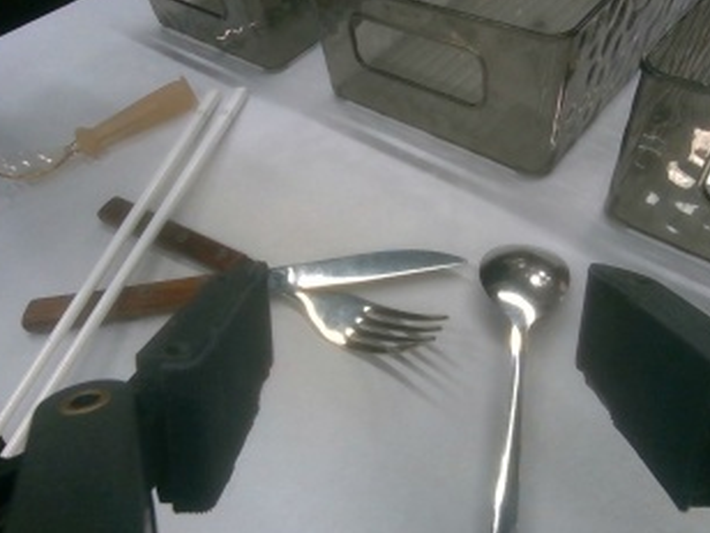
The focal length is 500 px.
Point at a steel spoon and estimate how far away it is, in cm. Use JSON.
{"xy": [524, 275], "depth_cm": 21.4}
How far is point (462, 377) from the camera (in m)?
0.194
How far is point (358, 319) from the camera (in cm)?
21.3
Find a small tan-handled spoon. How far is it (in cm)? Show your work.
Pixel: (26, 164)
Edge pixels: (1, 174), (192, 94)
Size in the image = sqrt((192 - 1)^2 + (174 - 94)^2) = 207 px
Actual size: about 12.3 cm
Depth = focal length * actual size / size in the image = 500 * 12.3 / 207 = 29.7 cm
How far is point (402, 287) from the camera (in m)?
0.224
